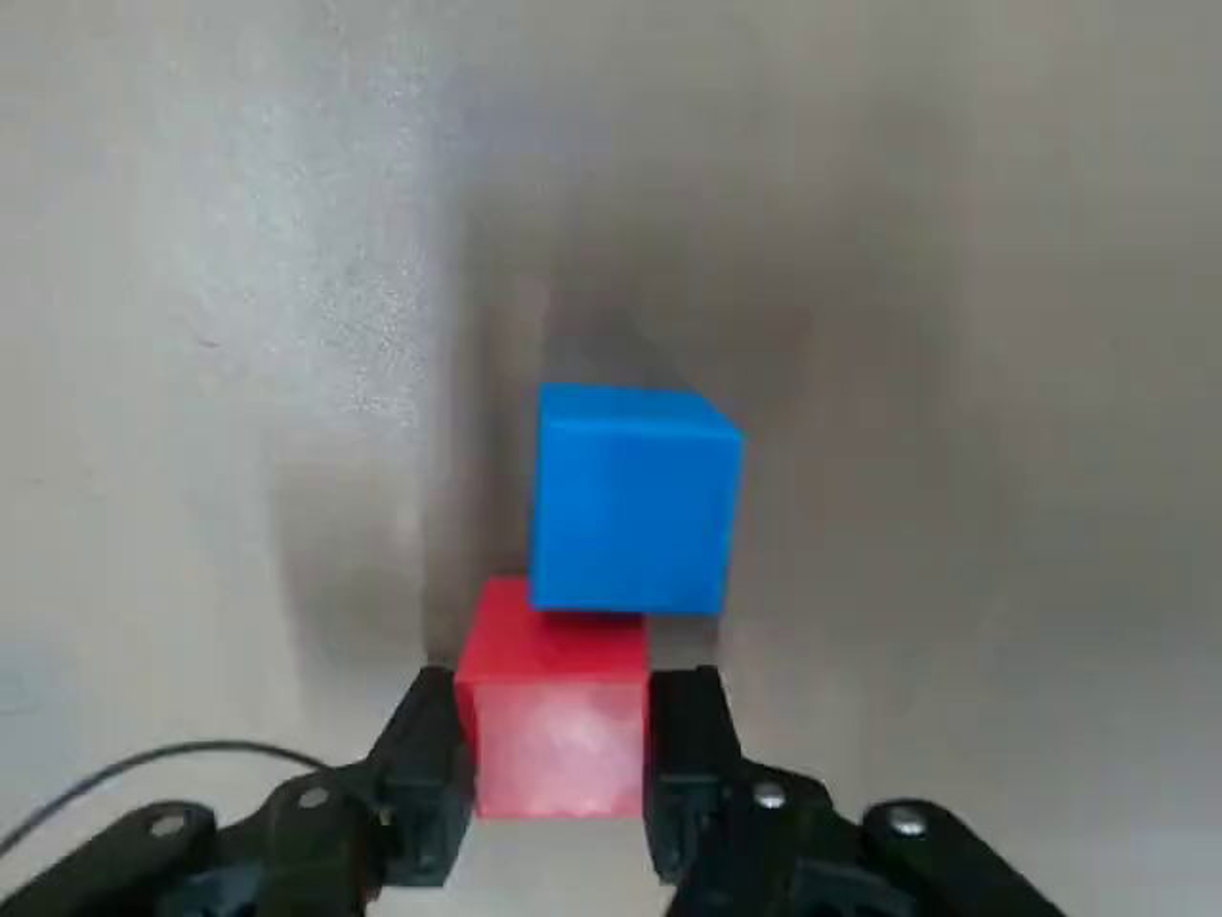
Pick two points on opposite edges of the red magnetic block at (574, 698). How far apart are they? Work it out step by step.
Actual span ~ 3.1 cm
Edges: (459, 698), (646, 698)
Apparent span = 646 - 459 = 187 px
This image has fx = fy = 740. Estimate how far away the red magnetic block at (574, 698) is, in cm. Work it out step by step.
Distance = focal length * actual span / apparent span = 740 * 3.1 / 187 = 12.3 cm
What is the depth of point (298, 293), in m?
0.144
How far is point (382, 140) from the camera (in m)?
0.138
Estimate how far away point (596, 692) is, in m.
0.122
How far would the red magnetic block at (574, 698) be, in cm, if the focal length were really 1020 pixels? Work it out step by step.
Distance = focal length * actual span / apparent span = 1020 * 3.1 / 187 = 16.9 cm
